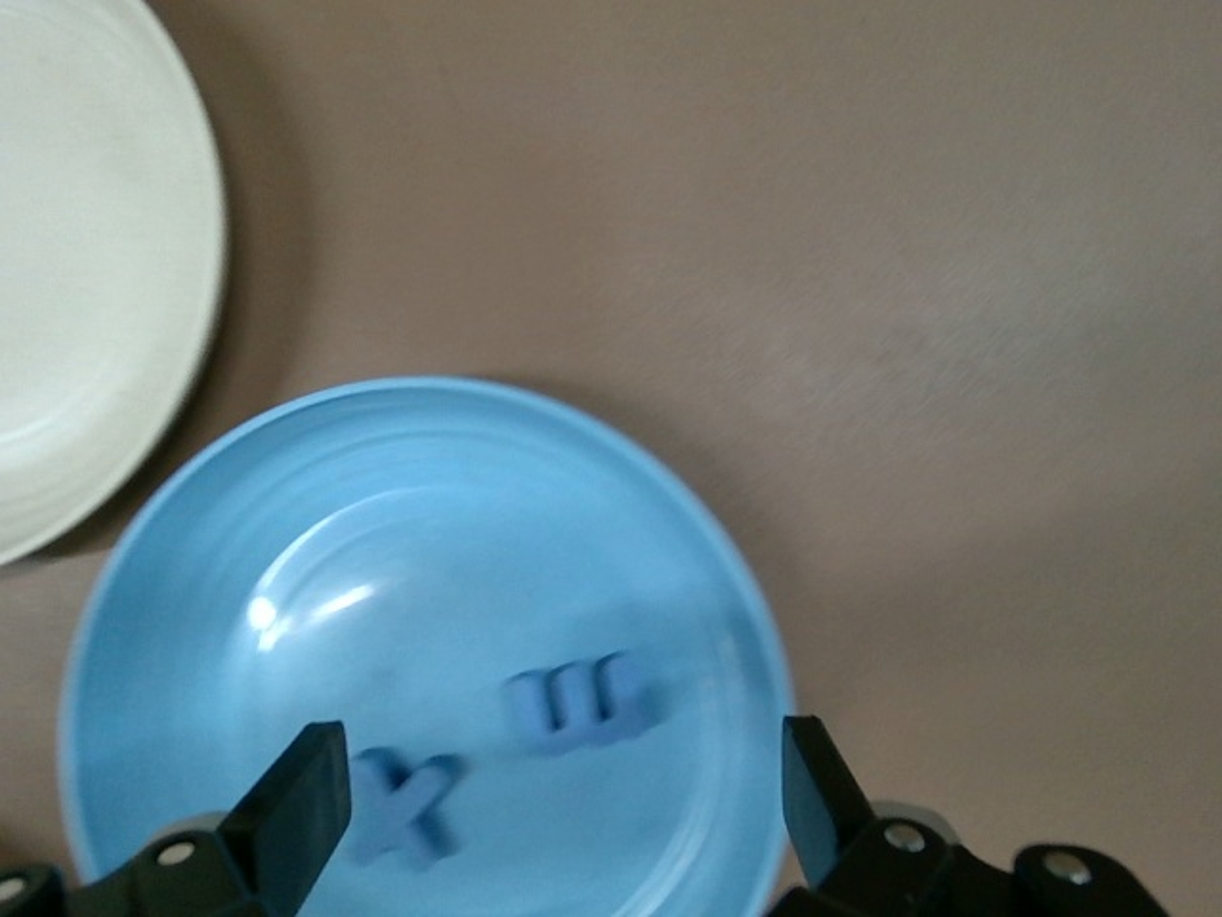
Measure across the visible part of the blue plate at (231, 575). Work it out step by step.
Physical size ~ 19.3 cm
Edges: (73, 647), (779, 647)
Size in pixels = 779 - 73 = 706 px
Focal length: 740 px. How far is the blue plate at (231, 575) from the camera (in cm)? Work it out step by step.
Depth = focal length * physical size / size in pixels = 740 * 19.3 / 706 = 20.2 cm
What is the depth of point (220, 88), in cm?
23.0
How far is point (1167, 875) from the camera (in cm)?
21.2
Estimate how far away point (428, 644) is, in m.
0.220
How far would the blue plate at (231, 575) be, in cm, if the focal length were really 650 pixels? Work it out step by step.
Depth = focal length * physical size / size in pixels = 650 * 19.3 / 706 = 17.8 cm
